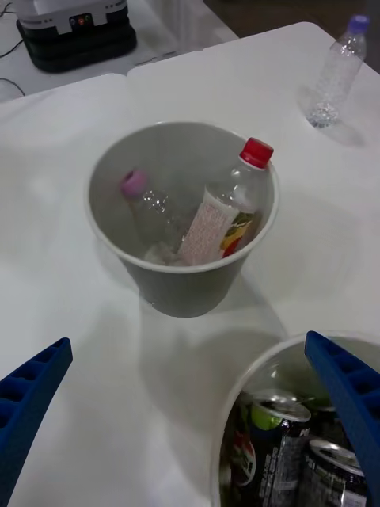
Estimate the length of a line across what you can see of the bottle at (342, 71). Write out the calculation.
Real size: about 6.1 cm
Endpoints: (325, 64), (354, 77)
Size in pixels = sqrt((354 - 325)^2 + (77 - 64)^2) = 32 px
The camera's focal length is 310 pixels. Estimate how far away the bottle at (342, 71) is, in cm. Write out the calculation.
Depth = focal length * real size / size in pixels = 310 * 6.1 / 32 = 59.1 cm
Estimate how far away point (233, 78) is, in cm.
79.1
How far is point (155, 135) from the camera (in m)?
0.383
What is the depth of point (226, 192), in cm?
35.4
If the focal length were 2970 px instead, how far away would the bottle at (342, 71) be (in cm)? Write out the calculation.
Depth = focal length * real size / size in pixels = 2970 * 6.1 / 32 = 566.2 cm
